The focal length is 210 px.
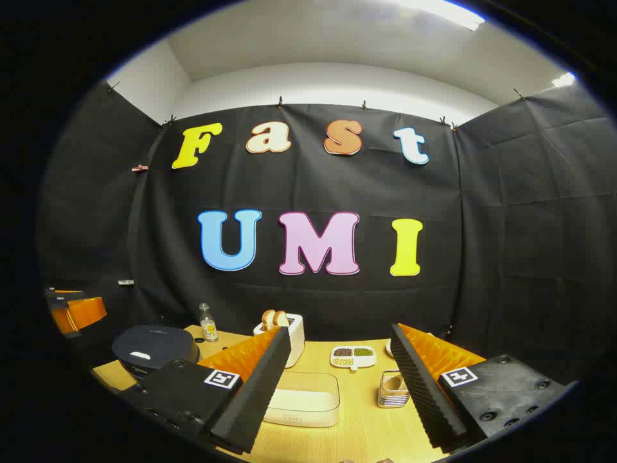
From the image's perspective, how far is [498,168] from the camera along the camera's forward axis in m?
0.708

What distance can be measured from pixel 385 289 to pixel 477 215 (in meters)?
0.709

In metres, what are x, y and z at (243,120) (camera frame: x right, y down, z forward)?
(-0.405, -0.721, 0.991)

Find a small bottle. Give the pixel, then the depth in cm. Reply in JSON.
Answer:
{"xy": [207, 323], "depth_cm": 68.4}

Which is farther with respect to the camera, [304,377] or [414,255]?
[414,255]

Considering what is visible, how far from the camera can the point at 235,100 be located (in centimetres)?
99.3

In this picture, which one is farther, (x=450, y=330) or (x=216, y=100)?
(x=216, y=100)

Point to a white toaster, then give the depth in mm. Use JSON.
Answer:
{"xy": [297, 338], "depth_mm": 627}

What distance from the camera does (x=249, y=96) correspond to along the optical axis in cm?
101.7

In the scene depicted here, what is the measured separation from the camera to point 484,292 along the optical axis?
0.693 meters

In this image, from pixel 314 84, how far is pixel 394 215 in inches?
47.79

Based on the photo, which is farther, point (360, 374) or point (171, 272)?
point (171, 272)

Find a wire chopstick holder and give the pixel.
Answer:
[393,391]

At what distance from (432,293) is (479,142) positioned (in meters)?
1.110

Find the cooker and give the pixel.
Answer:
(153, 347)

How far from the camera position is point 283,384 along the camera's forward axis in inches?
17.60

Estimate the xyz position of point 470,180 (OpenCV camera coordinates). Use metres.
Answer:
(0.951, -0.365, 0.916)

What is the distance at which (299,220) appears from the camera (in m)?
0.931

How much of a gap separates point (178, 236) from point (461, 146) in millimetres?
1809

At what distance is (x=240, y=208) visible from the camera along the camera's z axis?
0.944 metres

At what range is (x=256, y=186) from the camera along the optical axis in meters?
0.962
